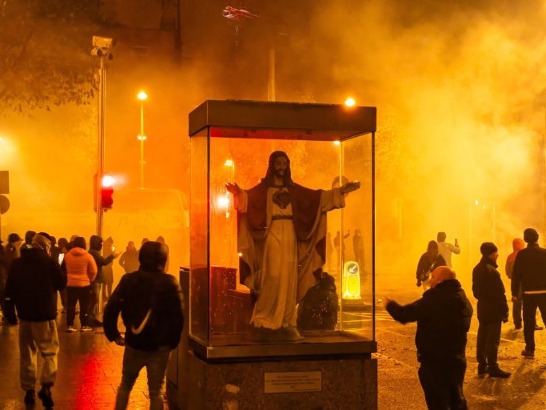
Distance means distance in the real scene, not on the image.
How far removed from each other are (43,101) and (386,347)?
443 inches

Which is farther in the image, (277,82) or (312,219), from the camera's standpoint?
(277,82)

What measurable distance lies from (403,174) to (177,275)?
8798 mm

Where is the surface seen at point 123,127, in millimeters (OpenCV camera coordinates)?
(-6824, -3522, 37582)

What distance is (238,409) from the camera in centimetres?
564

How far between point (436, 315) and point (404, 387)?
2.39 m

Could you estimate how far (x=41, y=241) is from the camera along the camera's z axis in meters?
6.85

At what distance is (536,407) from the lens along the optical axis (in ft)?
22.3

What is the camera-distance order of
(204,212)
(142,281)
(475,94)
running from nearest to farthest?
(142,281) → (204,212) → (475,94)

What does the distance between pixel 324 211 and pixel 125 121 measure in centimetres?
3199

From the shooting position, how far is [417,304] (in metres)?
5.50

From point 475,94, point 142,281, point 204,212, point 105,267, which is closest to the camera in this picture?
point 142,281

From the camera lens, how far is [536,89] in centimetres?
2278

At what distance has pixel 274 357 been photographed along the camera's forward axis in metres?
5.77

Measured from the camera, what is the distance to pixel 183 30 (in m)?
44.2

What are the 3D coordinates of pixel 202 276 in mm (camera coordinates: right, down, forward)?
(-523, 532, 6117)

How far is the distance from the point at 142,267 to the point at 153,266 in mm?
81

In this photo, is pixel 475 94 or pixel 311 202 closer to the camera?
pixel 311 202

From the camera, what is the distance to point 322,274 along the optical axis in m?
6.38

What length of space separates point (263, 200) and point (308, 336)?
43.9 inches

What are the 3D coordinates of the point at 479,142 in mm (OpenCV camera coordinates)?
(6205, -1864, 24690)

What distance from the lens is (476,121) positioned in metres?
23.9
